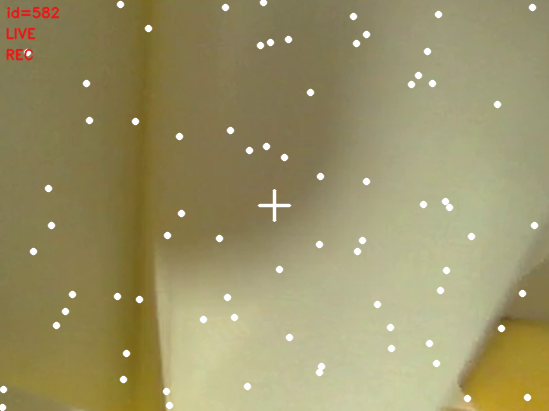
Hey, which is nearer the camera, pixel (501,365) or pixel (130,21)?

pixel (130,21)

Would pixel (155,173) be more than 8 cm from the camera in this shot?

Yes.

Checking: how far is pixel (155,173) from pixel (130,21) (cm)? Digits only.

2.2

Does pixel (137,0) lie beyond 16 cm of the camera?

No.

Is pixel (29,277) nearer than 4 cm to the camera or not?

No.

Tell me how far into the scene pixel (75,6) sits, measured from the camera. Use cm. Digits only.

9.8

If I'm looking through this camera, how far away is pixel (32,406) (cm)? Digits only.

9.5

